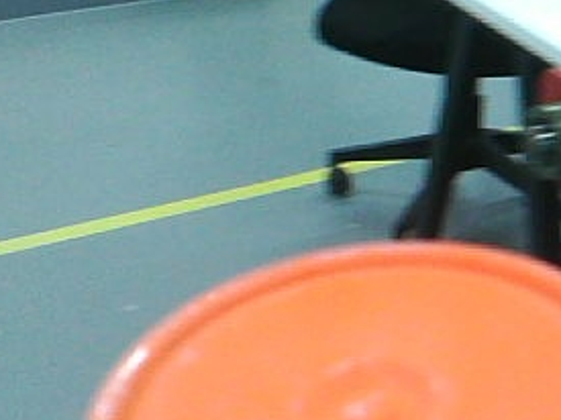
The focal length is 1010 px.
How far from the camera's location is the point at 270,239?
246.4cm

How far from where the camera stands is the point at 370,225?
248.6 centimetres

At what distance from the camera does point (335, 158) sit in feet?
9.002

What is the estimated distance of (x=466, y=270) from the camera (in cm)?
9.3

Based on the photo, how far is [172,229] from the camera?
8.398 feet

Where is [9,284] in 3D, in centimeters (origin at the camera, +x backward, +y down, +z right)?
(-238.9, 17.1, -61.0)

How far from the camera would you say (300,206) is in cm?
260.0

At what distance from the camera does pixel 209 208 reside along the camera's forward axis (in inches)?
103.91

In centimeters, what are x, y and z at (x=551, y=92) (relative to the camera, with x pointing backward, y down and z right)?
(-91.3, -10.9, 24.9)

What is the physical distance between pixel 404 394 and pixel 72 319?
2.207 m

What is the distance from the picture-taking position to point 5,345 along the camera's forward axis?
2.161m

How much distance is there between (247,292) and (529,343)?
27mm

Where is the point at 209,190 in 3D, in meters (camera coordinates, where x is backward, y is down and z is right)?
(-2.721, -0.051, -0.185)

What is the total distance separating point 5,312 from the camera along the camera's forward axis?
2275mm
